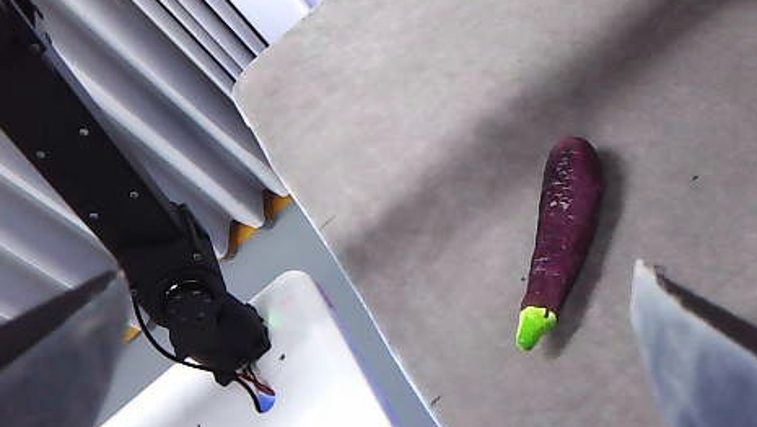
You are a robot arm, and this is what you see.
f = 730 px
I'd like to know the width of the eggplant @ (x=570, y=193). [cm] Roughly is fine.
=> 4
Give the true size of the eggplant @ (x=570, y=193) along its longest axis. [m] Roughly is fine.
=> 0.15
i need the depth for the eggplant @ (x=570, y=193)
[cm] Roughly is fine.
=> 53
